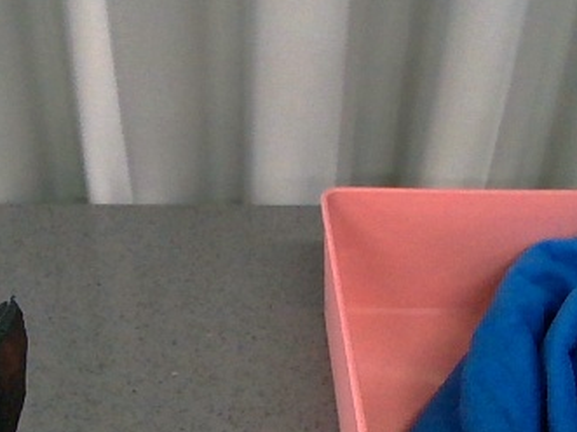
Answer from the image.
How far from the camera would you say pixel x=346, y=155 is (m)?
Around 0.656 metres

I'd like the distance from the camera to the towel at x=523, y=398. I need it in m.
Around 0.401 metres

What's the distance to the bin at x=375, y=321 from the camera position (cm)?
Around 53.5 centimetres

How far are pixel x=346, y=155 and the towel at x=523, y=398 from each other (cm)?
Around 31.0 centimetres

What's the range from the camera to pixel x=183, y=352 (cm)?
Around 49.7 centimetres

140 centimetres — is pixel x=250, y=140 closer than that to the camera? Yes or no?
Yes

